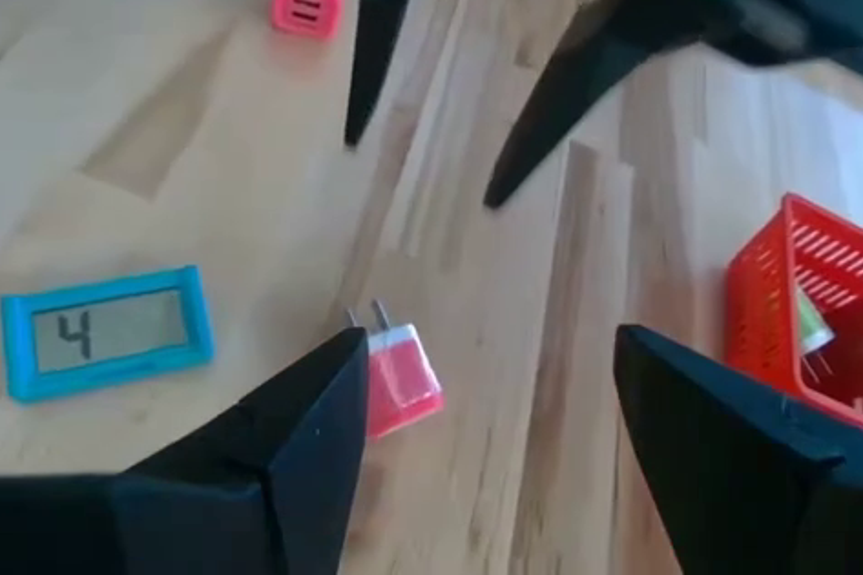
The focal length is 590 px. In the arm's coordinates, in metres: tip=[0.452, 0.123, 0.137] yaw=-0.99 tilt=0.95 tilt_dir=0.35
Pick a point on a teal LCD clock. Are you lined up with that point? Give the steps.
Teal LCD clock: pixel (114, 331)
Spot straight below the gripper: (360, 478)
Error right in the image ≈ -0.095 m
Error up in the image ≈ 0.040 m
Image right, in the arm's axes = (cos(yaw), sin(yaw)) = (cos(-0.99), sin(-0.99)) = (0.549, -0.836)
Image up, in the arm's axes = (-sin(yaw), cos(yaw)) = (0.836, 0.549)
Move = error right × image right + error up × image up = -0.095 × (0.549, -0.836) + 0.040 × (0.836, 0.549) = (-0.019, 0.101) m
Target = tip + move = (0.452, 0.123) + (-0.019, 0.101) = (0.433, 0.224) m
Distance to move = √((-0.019)² + 0.101²) = 0.103 m
Lined up (within 0.02 m)? 0.103 ≥ 0.02, so no
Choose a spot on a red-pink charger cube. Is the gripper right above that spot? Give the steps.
Red-pink charger cube: pixel (405, 395)
Spot straight below the gripper: (360, 478)
Error right in the image ≈ 0.009 m
Error up in the image ≈ 0.025 m
Image right, in the arm's axes = (cos(yaw), sin(yaw)) = (cos(-0.99), sin(-0.99)) = (0.549, -0.836)
Image up, in the arm's axes = (-sin(yaw), cos(yaw)) = (0.836, 0.549)
Move = error right × image right + error up × image up = 0.009 × (0.549, -0.836) + 0.025 × (0.836, 0.549) = (0.026, 0.006) m
Target = tip + move = (0.452, 0.123) + (0.026, 0.006) = (0.478, 0.129) m
Distance to move = √(0.026² + 0.006²) = 0.027 m
Lined up (within 0.02 m)? 0.027 ≥ 0.02, so no
